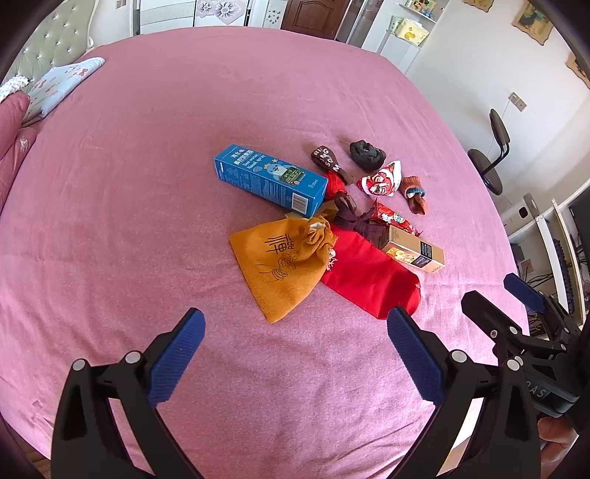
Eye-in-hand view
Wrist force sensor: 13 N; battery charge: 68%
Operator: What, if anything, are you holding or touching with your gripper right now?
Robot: My gripper isn't holding or touching any of the objects on the bed.
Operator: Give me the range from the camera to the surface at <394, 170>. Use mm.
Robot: 392
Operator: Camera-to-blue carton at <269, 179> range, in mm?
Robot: 301
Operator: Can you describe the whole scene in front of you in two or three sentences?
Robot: I'm looking down at a bed with a pink cover, where a small pile of boxes, cloth bags and wrapped items sits together. There is a padded headboard at the upper left, and a black chair and a desk are on the right. Black gripper parts with blue pads show at the edges of my view.
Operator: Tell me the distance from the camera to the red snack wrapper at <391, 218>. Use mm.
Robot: 381
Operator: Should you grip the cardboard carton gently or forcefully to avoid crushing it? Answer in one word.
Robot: Gently.
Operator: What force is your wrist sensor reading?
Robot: My wrist force sensor is reading 13 N.
